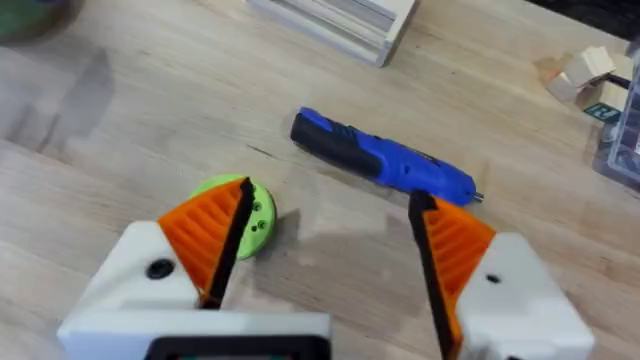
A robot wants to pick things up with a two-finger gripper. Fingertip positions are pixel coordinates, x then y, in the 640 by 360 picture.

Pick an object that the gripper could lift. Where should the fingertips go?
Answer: [[561, 55], [592, 94]]

